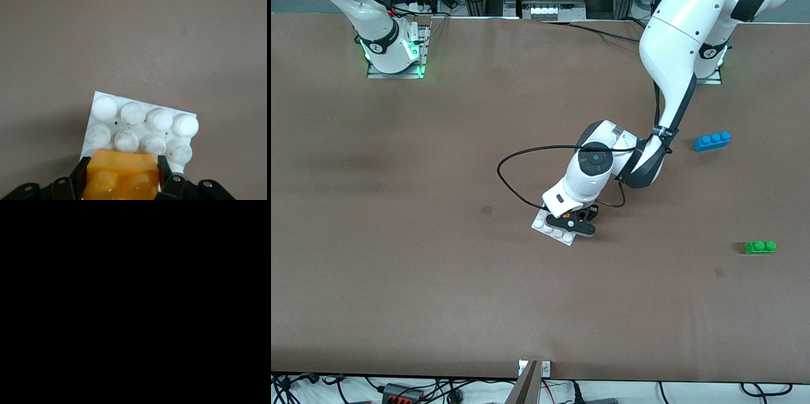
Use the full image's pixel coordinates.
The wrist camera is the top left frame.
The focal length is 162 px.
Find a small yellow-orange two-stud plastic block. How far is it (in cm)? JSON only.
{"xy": [122, 175], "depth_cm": 13.6}
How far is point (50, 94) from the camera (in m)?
0.186
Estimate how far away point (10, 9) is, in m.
0.178
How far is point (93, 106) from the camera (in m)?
0.172
